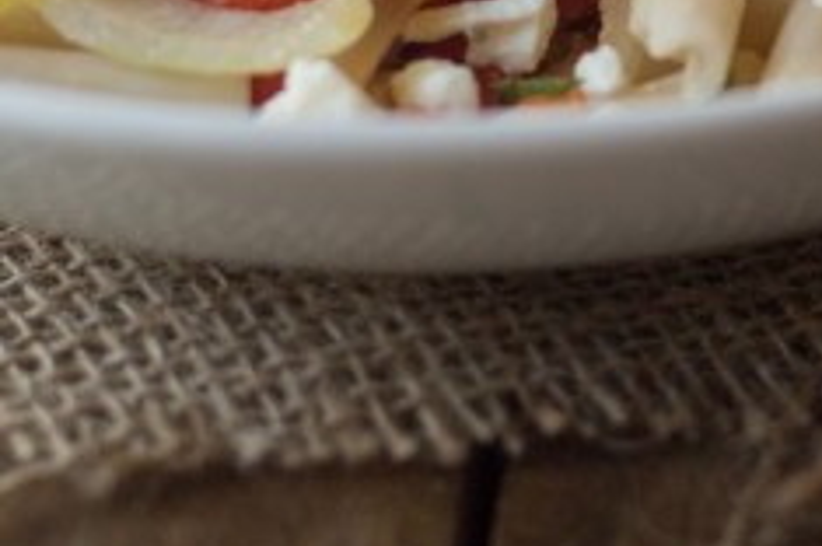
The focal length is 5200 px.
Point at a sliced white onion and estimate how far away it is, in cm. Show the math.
Position in the image: (201, 26)
Edge pixels: (40, 12), (362, 33)
Apparent span = √((362 − 40)² + (33 − 12)²) = 323 px
True span ≈ 4.1 cm
Distance from the camera = focal length × true span / apparent span = 5200 × 4.1 / 323 = 66.0 cm
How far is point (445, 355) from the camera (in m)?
0.66
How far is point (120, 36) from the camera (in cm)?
65.6
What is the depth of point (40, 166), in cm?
61.0
